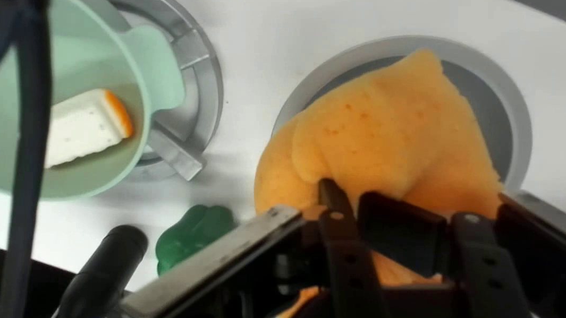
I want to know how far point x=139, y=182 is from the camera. 27.6 cm.
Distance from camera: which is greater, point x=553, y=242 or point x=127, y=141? Point x=127, y=141.
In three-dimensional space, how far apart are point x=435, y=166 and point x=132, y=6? 18.2 cm.
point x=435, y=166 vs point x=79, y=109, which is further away Point x=79, y=109.
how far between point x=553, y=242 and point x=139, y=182 24.4 cm.
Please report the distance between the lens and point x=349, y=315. 7.5 cm.
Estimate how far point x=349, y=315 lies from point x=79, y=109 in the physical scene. 18.1 cm.
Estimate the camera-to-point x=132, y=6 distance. 21.7 cm.
